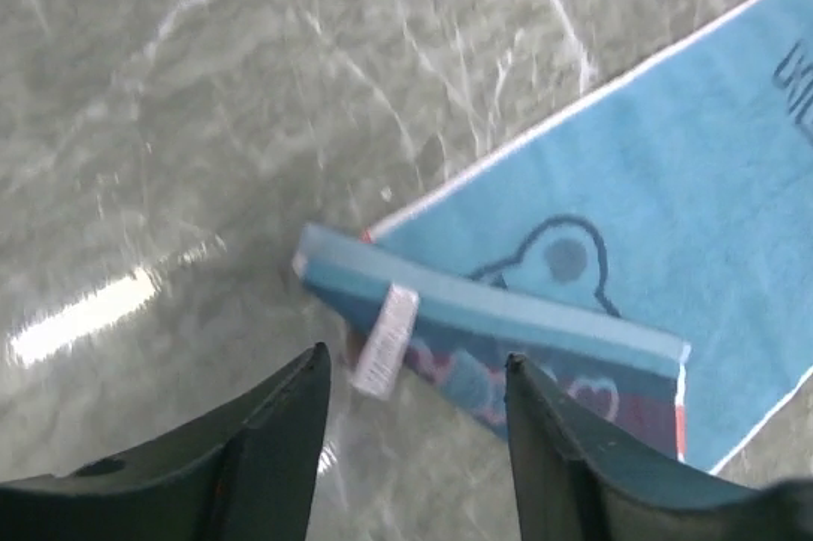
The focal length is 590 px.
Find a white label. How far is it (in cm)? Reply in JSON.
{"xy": [380, 357], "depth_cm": 29.7}
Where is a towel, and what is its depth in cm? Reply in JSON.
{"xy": [722, 201], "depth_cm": 38.4}
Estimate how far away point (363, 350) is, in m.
0.294
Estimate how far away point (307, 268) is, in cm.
28.2
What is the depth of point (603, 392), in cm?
35.0
